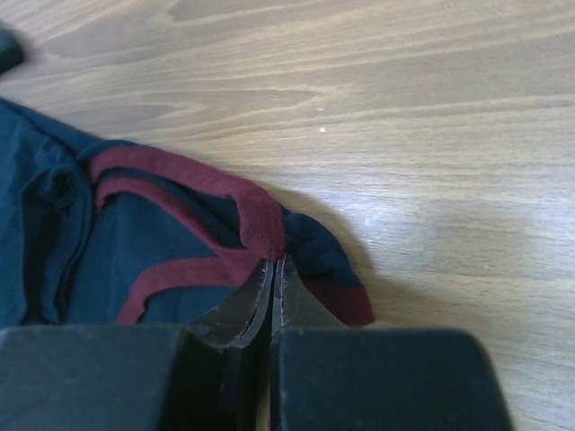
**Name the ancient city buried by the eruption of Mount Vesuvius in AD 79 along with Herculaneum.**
Pompeii

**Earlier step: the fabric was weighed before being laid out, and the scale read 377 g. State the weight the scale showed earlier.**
The scale showed 377 g.

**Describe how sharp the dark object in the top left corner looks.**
It looks blurry and out of focus.

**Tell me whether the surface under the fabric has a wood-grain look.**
Yes, the surface has a visible wood-grain pattern.

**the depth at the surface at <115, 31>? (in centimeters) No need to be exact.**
28 cm

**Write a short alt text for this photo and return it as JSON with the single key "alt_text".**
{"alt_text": "Dark gripper fingers over navy fabric with maroon trim on a wooden surface"}

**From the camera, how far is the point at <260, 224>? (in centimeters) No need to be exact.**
15 cm

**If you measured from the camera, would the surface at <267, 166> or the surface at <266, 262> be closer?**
the surface at <266, 262>

